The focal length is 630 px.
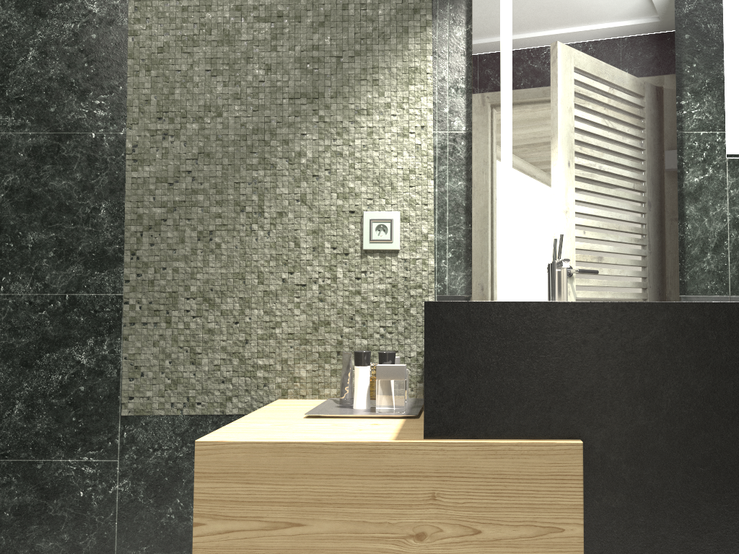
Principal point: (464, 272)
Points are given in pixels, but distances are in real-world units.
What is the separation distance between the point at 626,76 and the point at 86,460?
2197 millimetres

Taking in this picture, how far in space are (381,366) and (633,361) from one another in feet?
2.38

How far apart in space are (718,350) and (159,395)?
5.70 feet

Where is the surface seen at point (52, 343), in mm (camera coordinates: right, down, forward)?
(-1377, 236, 2108)

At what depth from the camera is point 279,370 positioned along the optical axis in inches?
82.5

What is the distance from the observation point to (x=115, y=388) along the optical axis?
2098 mm

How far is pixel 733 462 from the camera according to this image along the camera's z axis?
1466 millimetres

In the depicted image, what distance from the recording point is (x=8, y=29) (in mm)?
2166

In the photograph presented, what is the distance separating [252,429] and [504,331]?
68cm

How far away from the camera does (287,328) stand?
2.10 meters

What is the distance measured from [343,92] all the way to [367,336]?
83 cm

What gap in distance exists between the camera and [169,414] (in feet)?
6.86

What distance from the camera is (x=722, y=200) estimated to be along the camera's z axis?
2122mm

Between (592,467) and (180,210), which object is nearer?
(592,467)

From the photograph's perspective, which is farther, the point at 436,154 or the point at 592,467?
the point at 436,154

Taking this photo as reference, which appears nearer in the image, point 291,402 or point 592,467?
point 592,467

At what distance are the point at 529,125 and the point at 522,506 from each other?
1214mm

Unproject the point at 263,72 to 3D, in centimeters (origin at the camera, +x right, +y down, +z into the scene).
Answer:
(-68, -68, 215)

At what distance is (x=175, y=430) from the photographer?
6.86 ft

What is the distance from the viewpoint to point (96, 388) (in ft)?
6.89

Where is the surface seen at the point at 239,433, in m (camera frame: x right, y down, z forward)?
(-0.55, 0.39, 1.54)
